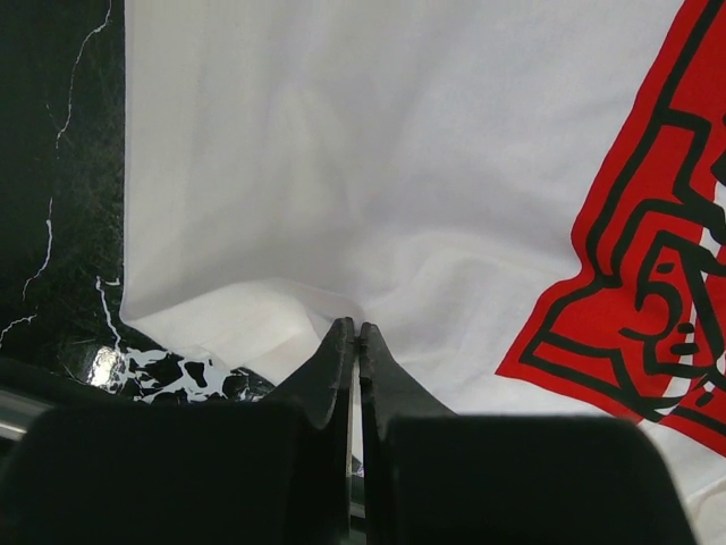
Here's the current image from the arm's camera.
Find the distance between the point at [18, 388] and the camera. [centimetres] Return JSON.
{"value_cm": 22.7}
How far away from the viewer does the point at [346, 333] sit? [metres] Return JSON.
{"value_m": 0.136}
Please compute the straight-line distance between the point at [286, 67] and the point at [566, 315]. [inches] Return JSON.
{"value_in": 7.4}
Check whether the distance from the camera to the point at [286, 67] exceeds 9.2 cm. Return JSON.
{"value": true}
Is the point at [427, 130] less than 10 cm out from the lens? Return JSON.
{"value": false}
